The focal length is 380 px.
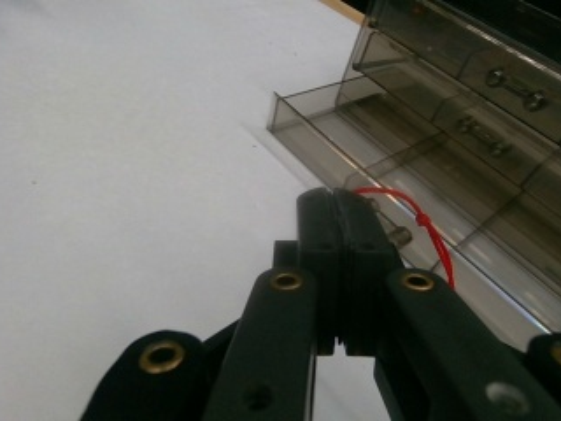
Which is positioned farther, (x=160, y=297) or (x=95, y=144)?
(x=95, y=144)

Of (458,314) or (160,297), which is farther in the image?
(160,297)

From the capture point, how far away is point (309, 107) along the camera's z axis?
0.952ft

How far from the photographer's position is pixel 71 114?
0.803 ft

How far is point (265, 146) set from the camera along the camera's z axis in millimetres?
264

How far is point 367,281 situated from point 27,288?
0.15m

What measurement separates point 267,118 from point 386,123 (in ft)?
0.30

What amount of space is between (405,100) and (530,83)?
3.16 inches

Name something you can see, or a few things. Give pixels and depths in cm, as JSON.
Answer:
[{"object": "bottom drawer", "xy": [456, 218], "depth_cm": 25.3}]

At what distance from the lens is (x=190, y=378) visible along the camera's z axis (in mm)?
54

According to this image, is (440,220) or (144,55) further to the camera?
(144,55)

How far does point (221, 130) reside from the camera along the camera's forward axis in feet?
0.87

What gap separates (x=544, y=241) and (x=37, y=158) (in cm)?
31.7

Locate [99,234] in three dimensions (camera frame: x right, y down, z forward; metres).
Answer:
(-0.088, 0.012, 0.190)

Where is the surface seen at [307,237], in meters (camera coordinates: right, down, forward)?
(0.006, 0.006, 0.083)

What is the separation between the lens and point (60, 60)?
0.28 metres

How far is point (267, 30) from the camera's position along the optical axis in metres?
0.40

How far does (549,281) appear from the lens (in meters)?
0.23
